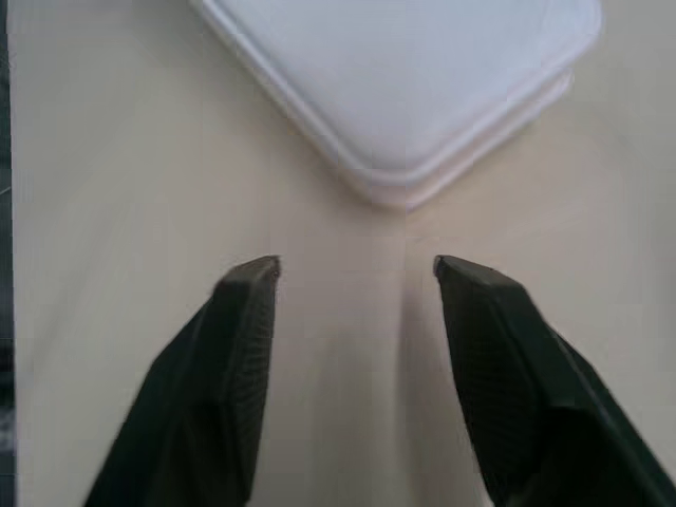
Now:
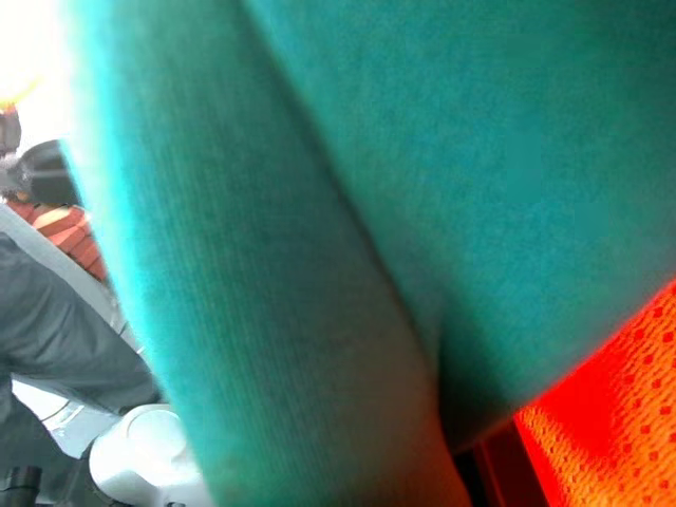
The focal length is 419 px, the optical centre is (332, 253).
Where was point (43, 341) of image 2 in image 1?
out of view
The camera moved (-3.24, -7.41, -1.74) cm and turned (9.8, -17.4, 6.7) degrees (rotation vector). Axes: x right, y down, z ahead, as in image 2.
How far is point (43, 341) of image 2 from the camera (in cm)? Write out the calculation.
Match in image 1: out of view, so can't triangulate
Estimated depth ≈ 70.9 cm
